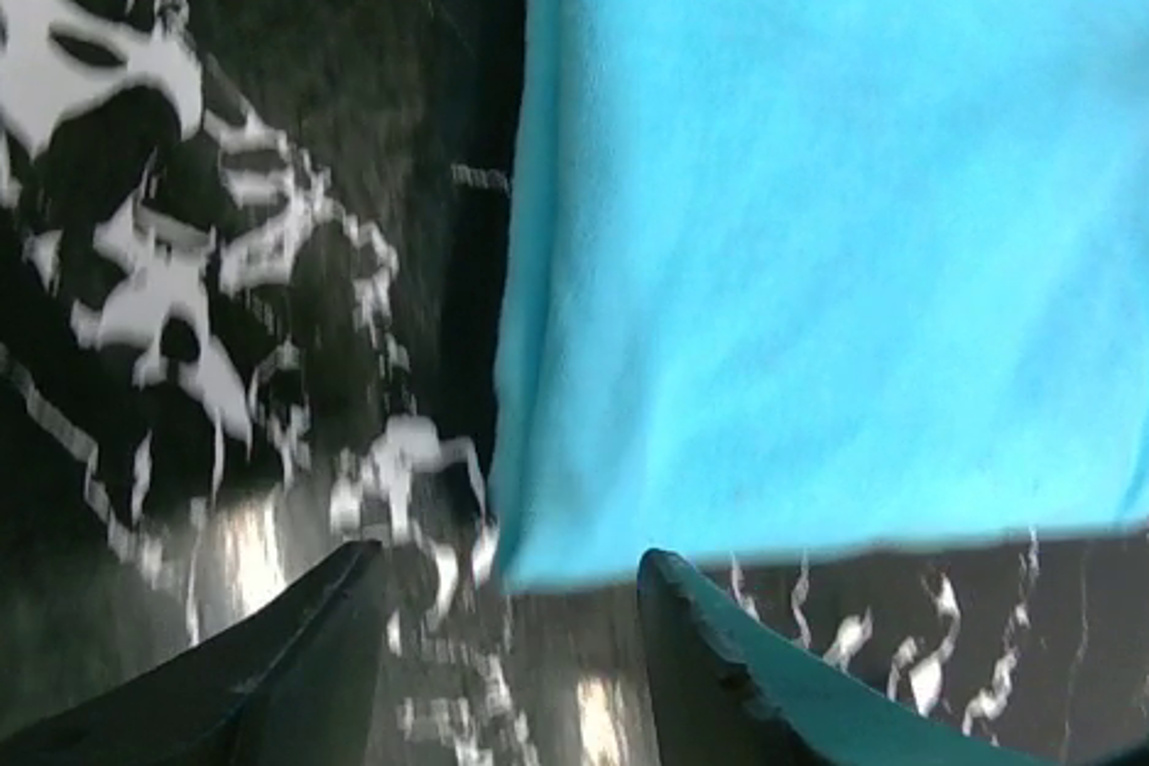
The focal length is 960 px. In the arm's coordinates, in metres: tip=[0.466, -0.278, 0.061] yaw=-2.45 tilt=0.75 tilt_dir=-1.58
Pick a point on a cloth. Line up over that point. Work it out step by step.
Cloth: at (880, 162)
Spot straight below the gripper: (413, 493)
Error right in the picture ≈ 0.092 m
Error up in the picture ≈ 0.060 m
Picture right, in the arm's axes = (cos(yaw), sin(yaw)) = (cos(-2.45), sin(-2.45)) = (-0.770, -0.638)
Picture up, in the arm's axes = (-sin(yaw), cos(yaw)) = (0.638, -0.770)
Move = error right × picture right + error up × picture up = 0.092 × (-0.770, -0.638) + 0.060 × (0.638, -0.770) = (-0.033, -0.105) m
New position = tip + move = (0.466, -0.278) + (-0.033, -0.105) = (0.433, -0.383) m
Length of the move = √((-0.033)² + (-0.105)²) = 0.110 m
Lined up to begin with (within 0.02 m)? 0.110 ≥ 0.02, so no
